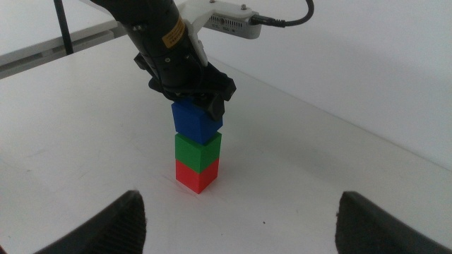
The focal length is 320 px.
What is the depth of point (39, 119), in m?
0.613
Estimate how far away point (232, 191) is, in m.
0.531
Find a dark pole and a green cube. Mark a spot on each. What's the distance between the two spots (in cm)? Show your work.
Dark pole: pixel (65, 28), depth ≈ 83.7 cm
Green cube: pixel (195, 154), depth ≈ 46.8 cm
Difference in the image plane ≈ 47.6 cm
Depth difference = 83.7 − 46.8 = 36.9 cm
Straight-line distance = √(difference in the image plane² + depth difference²) = √(47.6² + 36.9²) = 60.2 cm
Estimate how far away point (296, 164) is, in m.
0.598
